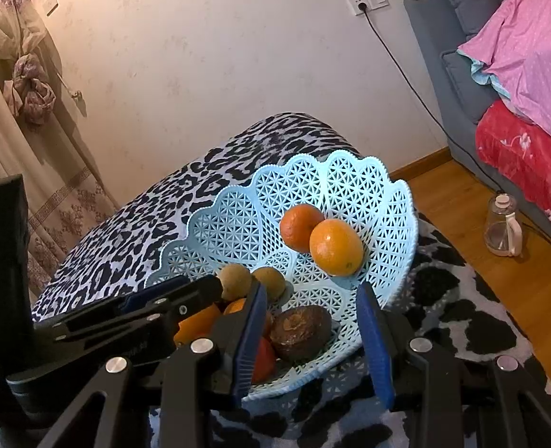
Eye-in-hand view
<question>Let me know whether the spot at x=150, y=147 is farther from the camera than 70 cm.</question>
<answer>Yes</answer>
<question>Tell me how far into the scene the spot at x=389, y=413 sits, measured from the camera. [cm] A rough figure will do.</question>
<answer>12 cm</answer>
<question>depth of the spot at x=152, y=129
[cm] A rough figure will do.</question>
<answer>125 cm</answer>
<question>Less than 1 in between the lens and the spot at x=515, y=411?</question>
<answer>No</answer>
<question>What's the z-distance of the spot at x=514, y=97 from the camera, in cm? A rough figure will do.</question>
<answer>68 cm</answer>
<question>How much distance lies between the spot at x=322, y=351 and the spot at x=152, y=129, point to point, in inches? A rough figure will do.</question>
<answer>53 in</answer>
